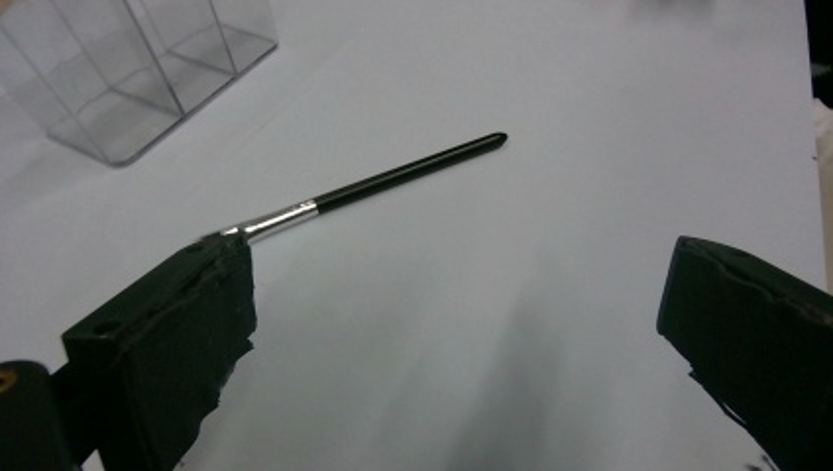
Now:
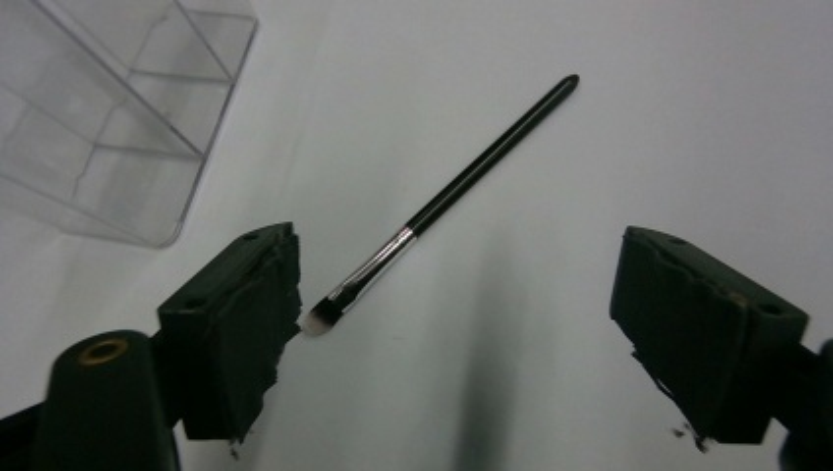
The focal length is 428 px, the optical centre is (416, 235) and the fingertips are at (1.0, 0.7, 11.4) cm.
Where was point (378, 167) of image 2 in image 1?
[316, 157]
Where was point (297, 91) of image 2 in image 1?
[282, 93]
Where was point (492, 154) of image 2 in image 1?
[409, 168]
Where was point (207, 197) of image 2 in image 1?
[171, 142]
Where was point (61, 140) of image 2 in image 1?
[90, 78]
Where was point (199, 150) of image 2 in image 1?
[183, 110]
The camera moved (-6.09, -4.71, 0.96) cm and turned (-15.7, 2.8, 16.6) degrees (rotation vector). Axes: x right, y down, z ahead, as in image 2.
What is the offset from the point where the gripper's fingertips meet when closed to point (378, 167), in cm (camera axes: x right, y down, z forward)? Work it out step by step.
Same point in image 1: (316, 157)
Lens distortion: small
With the camera's turn undone = (316, 157) rotated by (15.7, -2.8, -16.6) degrees = (246, 66)
Shift in x = 246 - 378 = -132 px
Pixels from centre = 246 - 416 = -170 px
Depth = (focal length * move right - pixels from centre * move ahead) / shift = (428 * (-6.09) - (-170) * 0.96) / (-132) = (-2606.52 - (-163.2)) / (-132) = -2443.32 / (-132) = 18.5 cm
Right of the camera = (x - centre x) * depth / focal length = (378 - 416) * 18.5 / 428 = -1.6 cm
Down from the camera = (y - centre y) * depth / focal length = (167 - 235) * 18.5 / 428 = -2.9 cm
Offset = (right, down, depth) - fingertips = (-1.6, -2.9, 18.5) - (1.0, 0.7, 11.4) = (-2.6, -3.6, 7.1) cm
If I closed now, would that point be between the fingertips? no
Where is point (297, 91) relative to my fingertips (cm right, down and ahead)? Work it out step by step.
Same point in image 1: (282, 93)
Lens distortion: small
With the camera's turn undone = (282, 93) rotated by (15.7, -2.8, -16.6) degrees = (180, 1)
Shift in x = 180 - 297 = -117 px
Pixels from centre = 180 - 416 = -236 px
Depth = (focal length * move right - pixels from centre * move ahead) / shift = (428 * (-6.09) - (-236) * 0.96) / (-117) = (-2606.52 - (-226.56)) / (-117) = -2379.96 / (-117) = 20.3 cm
Right of the camera = (x - centre x) * depth / focal length = (297 - 416) * 20.3 / 428 = -5.6 cm
Down from the camera = (y - centre y) * depth / focal length = (91 - 235) * 20.3 / 428 = -6.8 cm
Offset = (right, down, depth) - fingertips = (-5.6, -6.8, 20.3) - (1.0, 0.7, 11.4) = (-6.6, -7.5, 8.9) cm
If I closed now, would that point be between the fingertips? no
